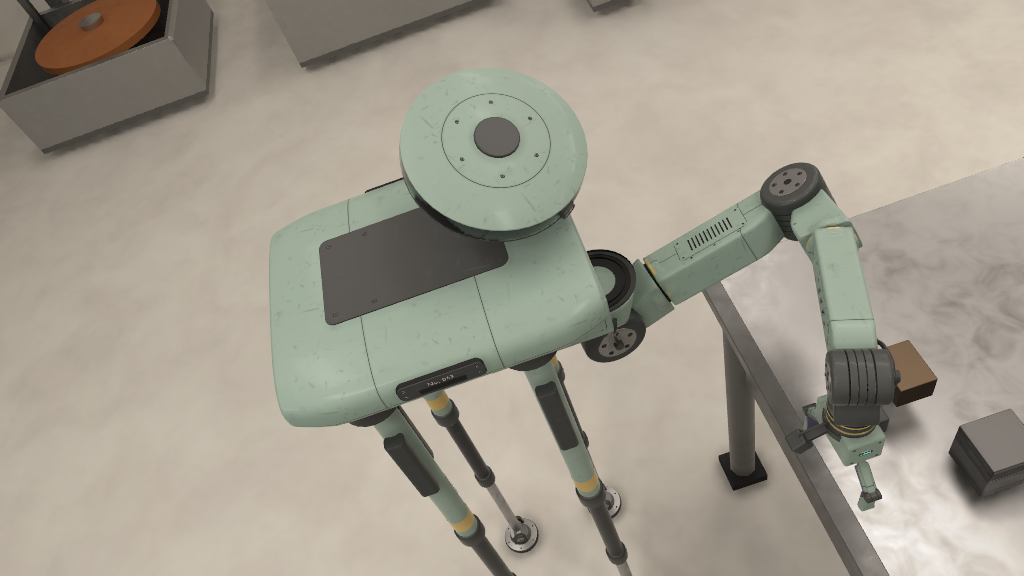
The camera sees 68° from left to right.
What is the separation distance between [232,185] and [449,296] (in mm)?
2889

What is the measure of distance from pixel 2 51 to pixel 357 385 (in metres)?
5.446

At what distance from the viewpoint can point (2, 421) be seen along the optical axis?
2.972 m

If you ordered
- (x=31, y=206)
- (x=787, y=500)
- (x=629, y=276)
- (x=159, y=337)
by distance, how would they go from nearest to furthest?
(x=629, y=276) → (x=787, y=500) → (x=159, y=337) → (x=31, y=206)

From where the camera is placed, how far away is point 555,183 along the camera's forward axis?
3.163ft

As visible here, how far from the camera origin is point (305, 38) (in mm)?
3871

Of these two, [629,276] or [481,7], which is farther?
[481,7]

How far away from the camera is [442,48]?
3.861m

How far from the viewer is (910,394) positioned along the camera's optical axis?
3.858 ft

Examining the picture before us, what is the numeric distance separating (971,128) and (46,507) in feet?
11.542

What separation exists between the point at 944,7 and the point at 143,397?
11.629 ft

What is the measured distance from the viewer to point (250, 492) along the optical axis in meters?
2.487

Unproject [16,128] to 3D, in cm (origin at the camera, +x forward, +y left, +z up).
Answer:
(444.9, 290.1, 93.4)

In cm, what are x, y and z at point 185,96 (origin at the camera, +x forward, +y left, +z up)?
(402.8, 173.0, 101.5)

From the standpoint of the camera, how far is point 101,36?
398.9 cm

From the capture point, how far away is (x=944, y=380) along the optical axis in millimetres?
1270

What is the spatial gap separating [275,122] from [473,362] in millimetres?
3209

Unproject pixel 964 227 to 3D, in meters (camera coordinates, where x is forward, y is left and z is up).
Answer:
(1.445, -0.860, 0.115)

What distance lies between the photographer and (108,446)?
108.64 inches

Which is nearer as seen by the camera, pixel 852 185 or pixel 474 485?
pixel 474 485

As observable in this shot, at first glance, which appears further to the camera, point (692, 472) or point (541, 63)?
point (541, 63)

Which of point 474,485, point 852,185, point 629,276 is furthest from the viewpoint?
point 852,185

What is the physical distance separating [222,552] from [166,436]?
22.20 inches
